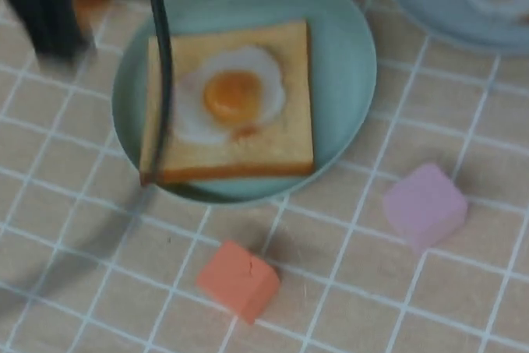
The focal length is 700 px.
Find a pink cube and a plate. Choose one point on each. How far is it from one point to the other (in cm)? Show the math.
Pink cube: at (424, 204), depth ≈ 41.2 cm
Plate: at (238, 1), depth ≈ 52.3 cm
Gap across the image ≈ 19.1 cm
Depth gap = 52.3 − 41.2 = 11.1 cm
Straight-line distance = √(gap across the image² + depth gap²) = √(19.1² + 11.1²) = 22.1 cm
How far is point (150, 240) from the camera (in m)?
0.49
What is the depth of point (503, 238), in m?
0.43
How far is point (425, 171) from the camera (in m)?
0.42
